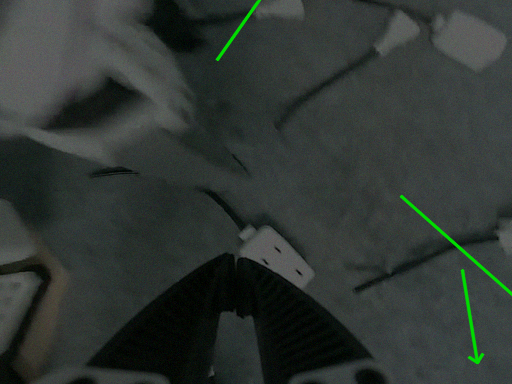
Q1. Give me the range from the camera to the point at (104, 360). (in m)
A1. About 0.079 metres.

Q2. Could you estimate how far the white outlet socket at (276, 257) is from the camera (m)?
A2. About 0.244 metres.

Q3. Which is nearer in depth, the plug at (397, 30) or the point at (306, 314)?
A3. The point at (306, 314).

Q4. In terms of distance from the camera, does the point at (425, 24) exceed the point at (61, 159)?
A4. Yep.

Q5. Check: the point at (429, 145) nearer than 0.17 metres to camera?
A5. Nope.

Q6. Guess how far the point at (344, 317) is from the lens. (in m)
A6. About 0.260 metres.

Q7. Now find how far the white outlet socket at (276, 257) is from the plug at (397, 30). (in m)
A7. About 0.208 metres.

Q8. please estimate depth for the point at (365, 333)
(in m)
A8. About 0.260 metres.

